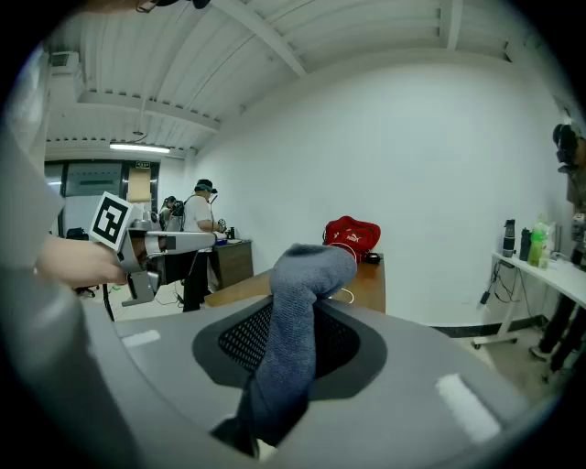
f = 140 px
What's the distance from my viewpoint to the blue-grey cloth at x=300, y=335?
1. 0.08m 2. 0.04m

1.

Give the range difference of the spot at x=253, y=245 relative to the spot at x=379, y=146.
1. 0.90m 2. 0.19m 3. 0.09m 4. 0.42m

1.

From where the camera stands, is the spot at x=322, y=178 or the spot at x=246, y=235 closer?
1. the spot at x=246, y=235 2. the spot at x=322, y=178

2.

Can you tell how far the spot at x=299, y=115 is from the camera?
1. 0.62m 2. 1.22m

2.

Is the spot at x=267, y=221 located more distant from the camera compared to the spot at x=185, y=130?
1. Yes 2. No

2.

